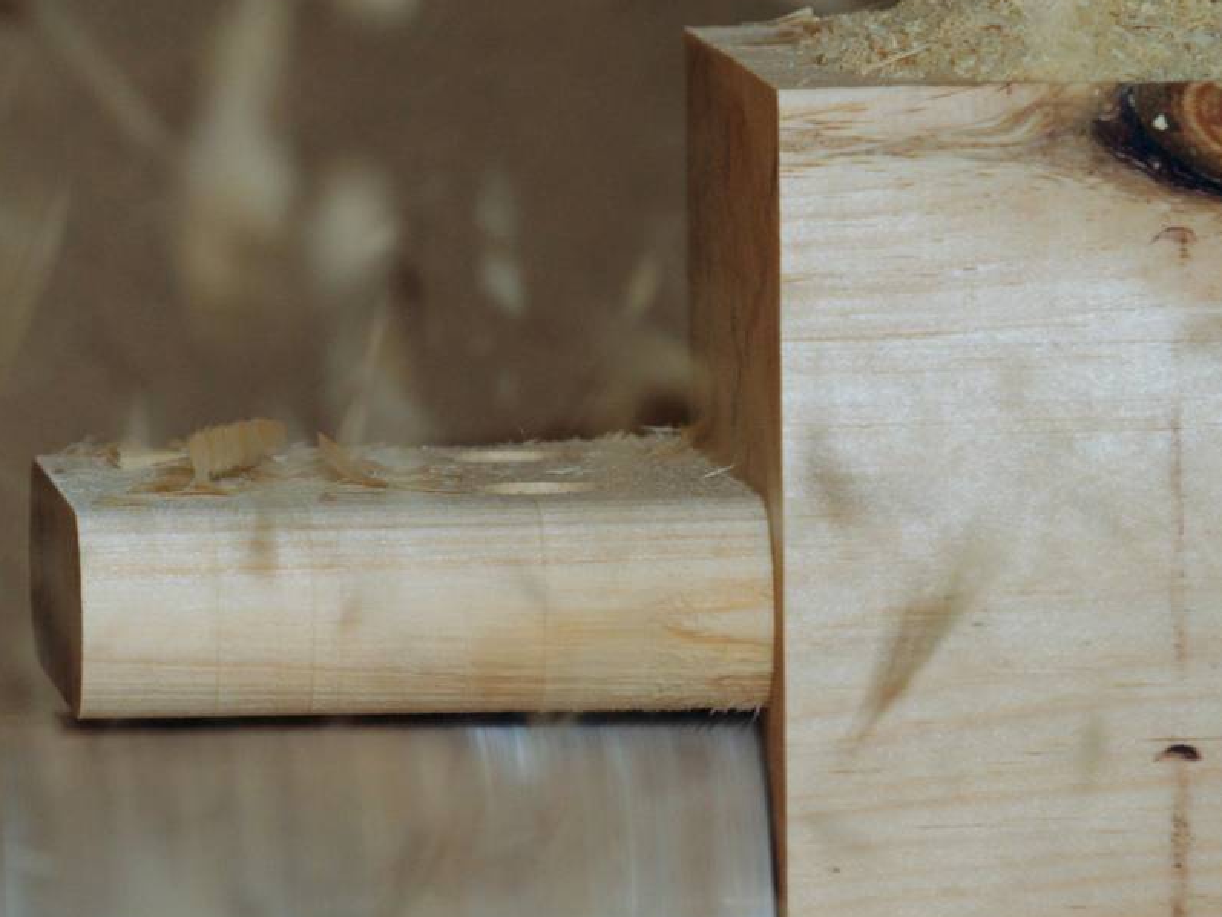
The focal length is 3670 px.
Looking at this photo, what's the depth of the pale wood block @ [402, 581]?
About 49.6 cm.

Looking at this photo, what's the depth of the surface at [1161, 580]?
About 48.5 cm.

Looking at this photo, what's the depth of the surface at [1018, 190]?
About 48.3 cm.

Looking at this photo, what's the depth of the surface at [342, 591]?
About 49.6 cm.

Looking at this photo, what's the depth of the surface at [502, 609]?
About 49.7 cm.

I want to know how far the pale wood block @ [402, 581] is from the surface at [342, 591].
About 0.8 cm.

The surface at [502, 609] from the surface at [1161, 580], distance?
About 8.7 cm.

